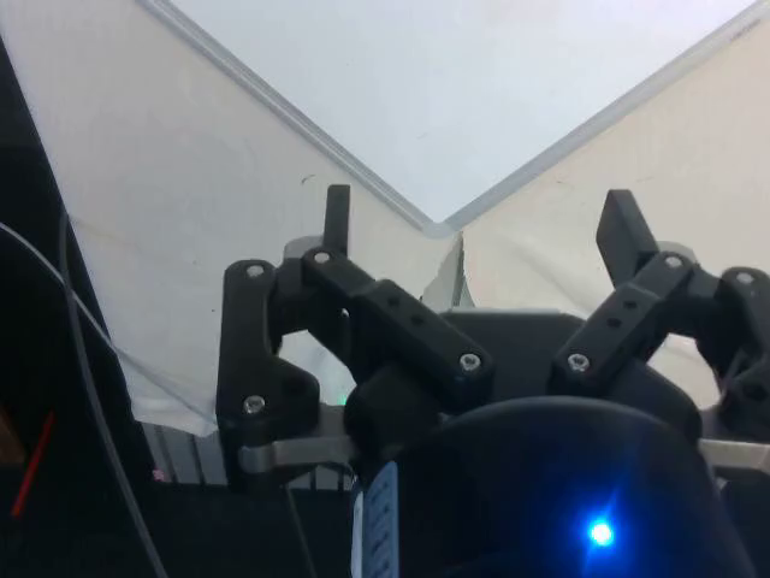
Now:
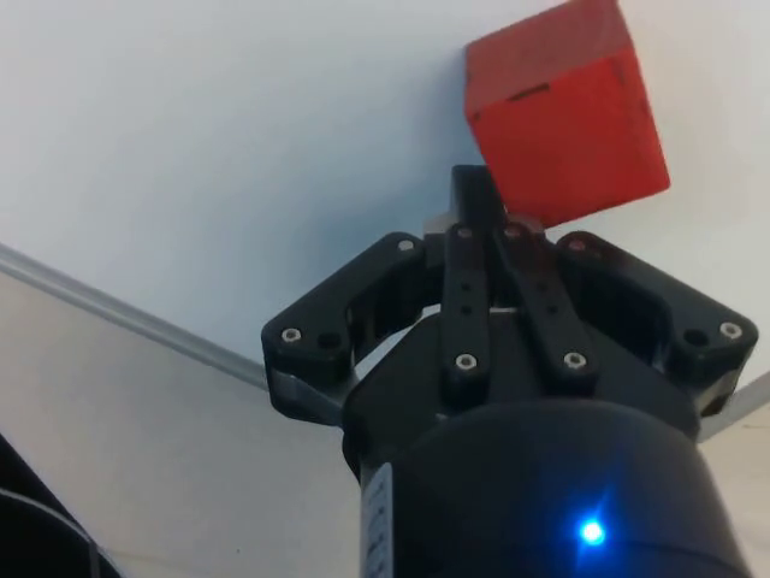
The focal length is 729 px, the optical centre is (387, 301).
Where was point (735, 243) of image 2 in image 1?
[571, 29]
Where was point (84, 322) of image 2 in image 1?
[145, 25]
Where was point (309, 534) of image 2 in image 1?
[255, 249]
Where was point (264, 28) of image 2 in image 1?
out of view
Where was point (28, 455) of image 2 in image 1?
[53, 147]
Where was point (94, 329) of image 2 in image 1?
[150, 32]
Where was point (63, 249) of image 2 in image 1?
out of view
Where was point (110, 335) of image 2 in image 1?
[160, 39]
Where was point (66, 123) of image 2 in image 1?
out of view
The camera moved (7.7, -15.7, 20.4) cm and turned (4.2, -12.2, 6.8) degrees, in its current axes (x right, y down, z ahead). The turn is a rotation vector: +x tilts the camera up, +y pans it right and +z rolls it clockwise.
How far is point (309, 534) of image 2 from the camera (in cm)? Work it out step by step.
Match in image 1: (255, 249)
Lens distortion: small
Corrected for the turn = (255, 249) rotated by (-4.2, 12.2, -6.8) degrees = (409, 310)
Parallax in y = 310 - 534 = -224 px
Pixels from centre = 310 - 301 = 9 px
Depth = (focal length · move down - pixels from centre · move ahead) / parallax = (729 · (-15.7) - 9 · 20.4) / (-224) = (-11445.3 - 183.6) / (-224) = -11628.9 / (-224) = 51.9 cm
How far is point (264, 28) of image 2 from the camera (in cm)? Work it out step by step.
Match in image 1: out of view, so can't triangulate
Depth ≈ 26.2 cm
